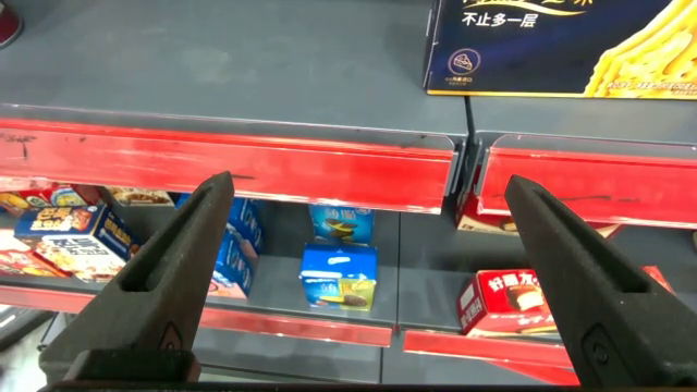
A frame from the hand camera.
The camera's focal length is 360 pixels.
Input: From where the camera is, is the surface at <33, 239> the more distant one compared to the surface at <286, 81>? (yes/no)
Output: Yes.
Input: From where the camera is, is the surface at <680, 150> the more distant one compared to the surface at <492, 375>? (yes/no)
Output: No.
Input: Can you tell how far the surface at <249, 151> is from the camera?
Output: Approx. 21 cm.
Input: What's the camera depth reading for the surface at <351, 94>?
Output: Approx. 22 cm.
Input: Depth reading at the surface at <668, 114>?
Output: Approx. 19 cm.
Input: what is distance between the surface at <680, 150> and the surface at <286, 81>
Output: Approx. 22 cm.
